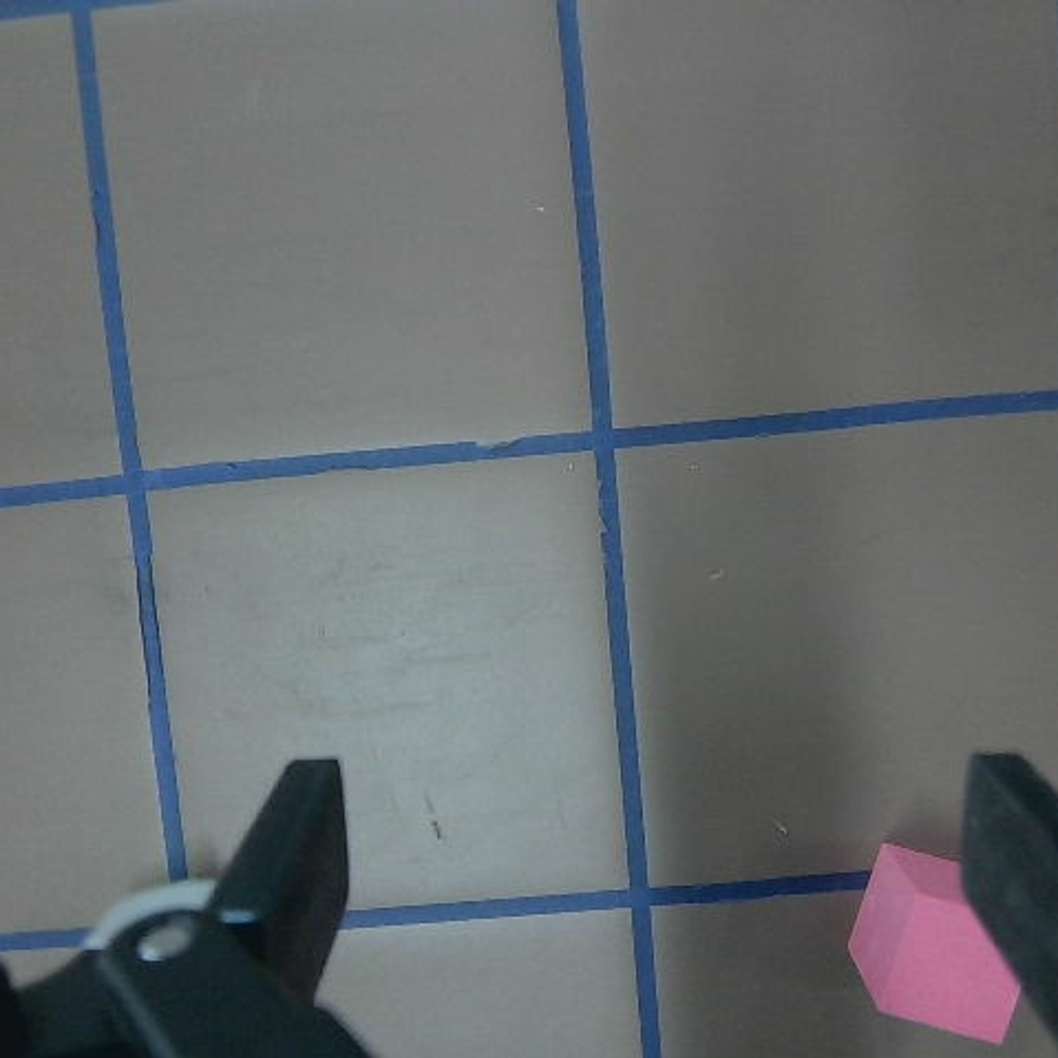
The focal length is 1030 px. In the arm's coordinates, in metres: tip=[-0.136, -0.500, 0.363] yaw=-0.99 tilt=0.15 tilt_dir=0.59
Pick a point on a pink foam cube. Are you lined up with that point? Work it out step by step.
Pink foam cube: at (930, 966)
Spot straight below the gripper: (620, 563)
Gap right in the image ≈ 0.139 m
Gap up in the image ≈ -0.182 m
Image right, in the arm's axes = (cos(yaw), sin(yaw)) = (cos(-0.99), sin(-0.99)) = (0.549, -0.836)
Image up, in the arm's axes = (-sin(yaw), cos(yaw)) = (0.836, 0.549)
Move = gap right × image right + gap up × image up = 0.139 × (0.549, -0.836) + (-0.182) × (0.836, 0.549) = (-0.076, -0.216) m
Target = tip + move = (-0.136, -0.500) + (-0.076, -0.216) = (-0.212, -0.716) m
Distance to move = √((-0.076)² + (-0.216)²) = 0.229 m
Lined up (within 0.02 m)? 0.229 ≥ 0.02, so no
